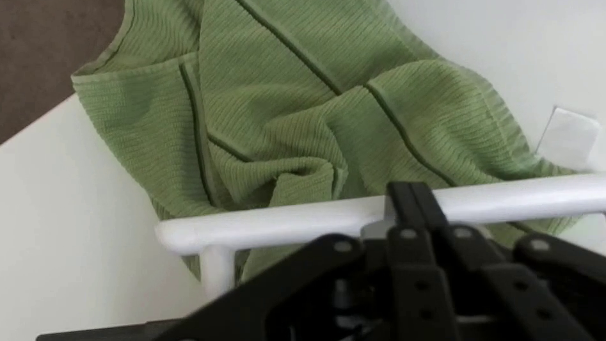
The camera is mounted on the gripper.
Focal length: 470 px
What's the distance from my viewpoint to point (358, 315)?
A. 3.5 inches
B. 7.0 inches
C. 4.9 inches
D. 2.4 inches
C

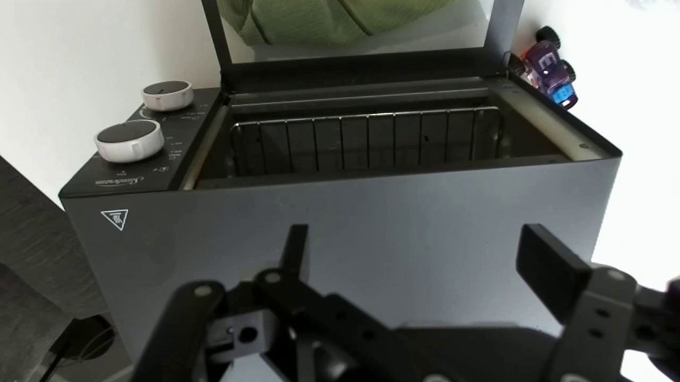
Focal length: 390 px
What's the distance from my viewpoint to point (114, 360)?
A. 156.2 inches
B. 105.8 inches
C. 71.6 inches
C

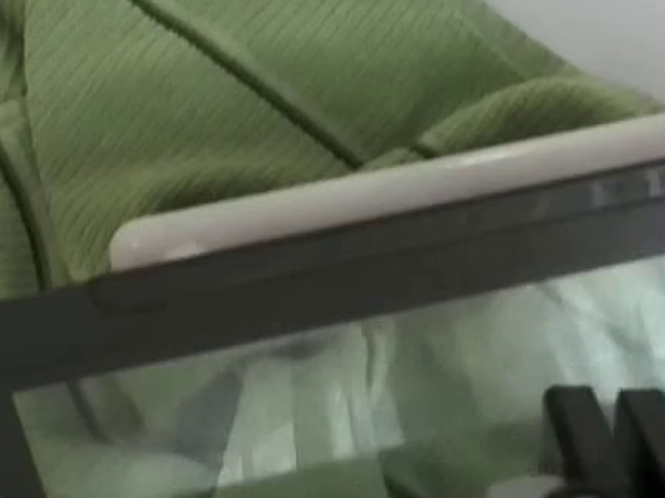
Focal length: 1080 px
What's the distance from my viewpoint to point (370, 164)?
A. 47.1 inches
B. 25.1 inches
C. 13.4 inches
C

